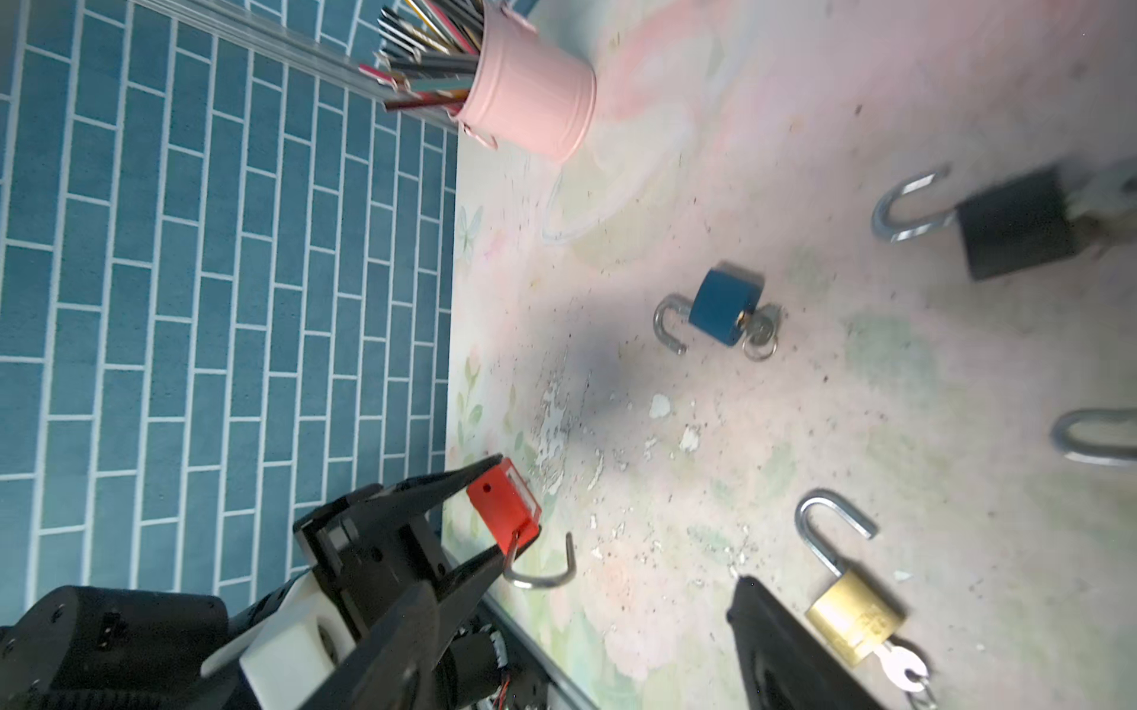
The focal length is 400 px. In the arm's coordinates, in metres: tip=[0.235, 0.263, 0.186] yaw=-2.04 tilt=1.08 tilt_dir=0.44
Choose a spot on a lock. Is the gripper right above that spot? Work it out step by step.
Lock: pixel (724, 312)
Going straight down, the gripper lands at: (877, 504)
Error right in the image ≈ -0.069 m
Error up in the image ≈ 0.100 m
Image right, in the arm's axes = (cos(yaw), sin(yaw)) = (cos(-2.04), sin(-2.04)) = (-0.452, -0.892)
Image up, in the arm's axes = (-sin(yaw), cos(yaw)) = (0.892, -0.452)
Move = error right * image right + error up * image up = -0.069 * (-0.452, -0.892) + 0.100 * (0.892, -0.452) = (0.120, 0.016) m
Goal = tip + move = (0.235, 0.263) + (0.120, 0.016) = (0.355, 0.279) m
Length of the move = sqrt(0.120^2 + 0.016^2) = 0.121 m
Lined up (within 0.02 m)? 0.121 >= 0.02, so no
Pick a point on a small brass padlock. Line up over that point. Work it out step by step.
Small brass padlock: pixel (850, 615)
Going straight down, the gripper lands at: (877, 504)
Error right in the image ≈ -0.012 m
Error up in the image ≈ -0.050 m
Image right, in the arm's axes = (cos(yaw), sin(yaw)) = (cos(-2.04), sin(-2.04)) = (-0.452, -0.892)
Image up, in the arm's axes = (-sin(yaw), cos(yaw)) = (0.892, -0.452)
Move = error right * image right + error up * image up = -0.012 * (-0.452, -0.892) + (-0.050) * (0.892, -0.452) = (-0.039, 0.033) m
Goal = tip + move = (0.235, 0.263) + (-0.039, 0.033) = (0.196, 0.296) m
Length of the move = sqrt((-0.039)^2 + 0.033^2) = 0.051 m
Lined up before moving (within 0.02 m)? 0.051 >= 0.02, so no
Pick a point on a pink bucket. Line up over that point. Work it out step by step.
Pink bucket: pixel (530, 102)
Going straight down, the gripper lands at: (877, 504)
Error right in the image ≈ -0.219 m
Error up in the image ≈ 0.305 m
Image right, in the arm's axes = (cos(yaw), sin(yaw)) = (cos(-2.04), sin(-2.04)) = (-0.452, -0.892)
Image up, in the arm's axes = (-sin(yaw), cos(yaw)) = (0.892, -0.452)
Move = error right * image right + error up * image up = -0.219 * (-0.452, -0.892) + 0.305 * (0.892, -0.452) = (0.371, 0.057) m
Goal = tip + move = (0.235, 0.263) + (0.371, 0.057) = (0.606, 0.320) m
Length of the move = sqrt(0.371^2 + 0.057^2) = 0.375 m
Lined up before moving (within 0.02 m)? 0.375 >= 0.02, so no
